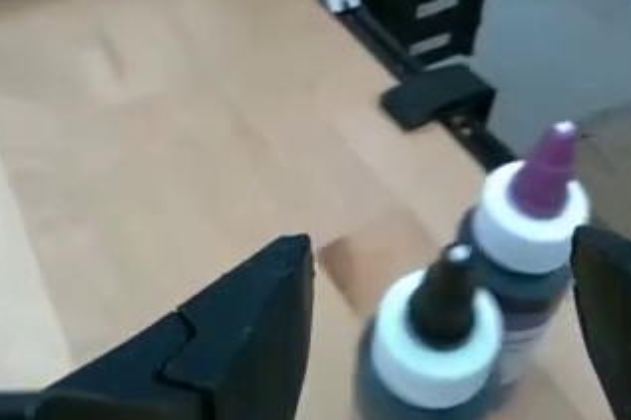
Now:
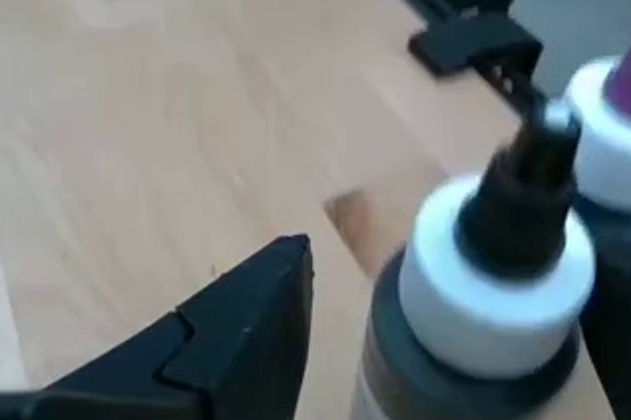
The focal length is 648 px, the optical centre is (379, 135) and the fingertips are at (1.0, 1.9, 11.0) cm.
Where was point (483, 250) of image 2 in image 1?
[422, 329]
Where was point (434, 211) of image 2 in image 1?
[392, 297]
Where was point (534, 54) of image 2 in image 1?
[489, 99]
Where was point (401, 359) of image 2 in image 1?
[374, 397]
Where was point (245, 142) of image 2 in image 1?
[247, 202]
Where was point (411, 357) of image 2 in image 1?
[380, 394]
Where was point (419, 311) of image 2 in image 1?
[383, 366]
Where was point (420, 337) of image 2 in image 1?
[385, 382]
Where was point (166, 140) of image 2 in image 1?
[181, 205]
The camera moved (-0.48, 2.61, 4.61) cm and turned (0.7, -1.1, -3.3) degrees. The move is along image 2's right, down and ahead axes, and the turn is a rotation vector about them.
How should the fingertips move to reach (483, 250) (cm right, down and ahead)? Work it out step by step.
In image 1: (422, 329)
Lens distortion: small
Corrected for the turn = (422, 329) rotated by (-0.7, 1.1, 3.3) degrees = (423, 340)
Shift in y = 340 − 250 = 90 px
Pixels from centre = 340 − 135 = 205 px
Depth = (focal length × move down − pixels from centre × move ahead) ÷ shift = (648 × 2.61 − 205 × 4.61) ÷ 90 = (1691.28 − 945.05) ÷ 90 = 746.23 ÷ 90 = 8.3 cm
Right of the camera = (x − centre x) × depth ÷ focal length = (483 − 379) × 8.3 ÷ 648 = 1.3 cm
Down from the camera = (y − centre y) × depth ÷ focal length = (250 − 135) × 8.3 ÷ 648 = 1.5 cm
From the fingertips = (right, down, depth) − fingertips = (1.3, 1.5, 8.3) − (1.0, 1.9, 11.0) = (0.3, -0.4, -2.7) cm
Between the fingers? maybe
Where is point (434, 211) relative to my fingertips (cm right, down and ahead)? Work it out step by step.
In image 1: (392, 297)
Lens distortion: small
Corrected for the turn = (392, 297) rotated by (-0.7, 1.1, 3.3) degrees = (395, 306)
Shift in y = 306 − 211 = 95 px
Pixels from centre = 306 − 135 = 171 px
Depth = (focal length × move down − pixels from centre × move ahead) ÷ shift = (648 × 2.61 − 171 × 4.61) ÷ 95 = (1691.28 − 788.31) ÷ 95 = 902.97 ÷ 95 = 9.5 cm
Right of the camera = (x − centre x) × depth ÷ focal length = (434 − 379) × 9.5 ÷ 648 = 0.8 cm
Down from the camera = (y − centre y) × depth ÷ focal length = (211 − 135) × 9.5 ÷ 648 = 1.1 cm
From the fingertips = (right, down, depth) − fingertips = (0.8, 1.1, 9.5) − (1.0, 1.9, 11.0) = (-0.2, -0.8, -1.5) cm
Between the fingers? maybe
